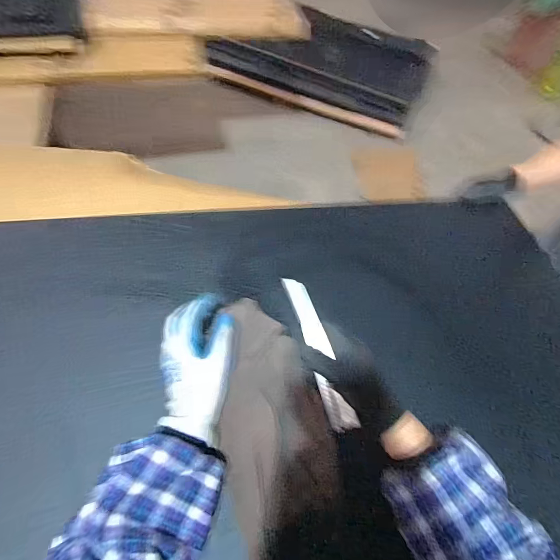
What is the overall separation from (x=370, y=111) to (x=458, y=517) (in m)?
2.32

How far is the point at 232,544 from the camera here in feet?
1.21

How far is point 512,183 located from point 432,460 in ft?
2.14

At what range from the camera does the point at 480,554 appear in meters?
0.33

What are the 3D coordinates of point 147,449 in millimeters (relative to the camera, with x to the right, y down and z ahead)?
(-130, 166, 343)

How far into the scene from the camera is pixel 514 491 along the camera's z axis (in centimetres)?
146.4

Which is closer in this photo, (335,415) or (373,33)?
(335,415)

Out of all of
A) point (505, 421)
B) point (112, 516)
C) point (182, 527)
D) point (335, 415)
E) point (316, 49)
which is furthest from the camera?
point (316, 49)

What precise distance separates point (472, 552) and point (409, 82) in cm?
268.2

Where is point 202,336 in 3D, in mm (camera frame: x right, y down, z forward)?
(-94, 69, 424)

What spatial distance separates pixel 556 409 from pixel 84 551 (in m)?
1.60

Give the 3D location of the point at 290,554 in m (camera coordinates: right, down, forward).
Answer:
(0.012, 0.298, 0.379)

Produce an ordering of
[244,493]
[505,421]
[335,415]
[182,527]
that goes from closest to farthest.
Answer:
[182,527], [244,493], [335,415], [505,421]

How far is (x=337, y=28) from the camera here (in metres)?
2.02

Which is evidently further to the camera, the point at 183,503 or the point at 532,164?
the point at 532,164

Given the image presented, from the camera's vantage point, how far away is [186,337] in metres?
0.41

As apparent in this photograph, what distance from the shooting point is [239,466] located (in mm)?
404

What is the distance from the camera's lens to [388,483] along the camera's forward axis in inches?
14.94

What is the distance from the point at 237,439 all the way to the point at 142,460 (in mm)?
115

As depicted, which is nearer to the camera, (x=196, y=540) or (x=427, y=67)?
(x=196, y=540)

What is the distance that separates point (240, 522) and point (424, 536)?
7.52 inches

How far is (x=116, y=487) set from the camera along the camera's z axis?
0.32 meters

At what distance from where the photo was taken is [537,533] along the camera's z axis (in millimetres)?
345
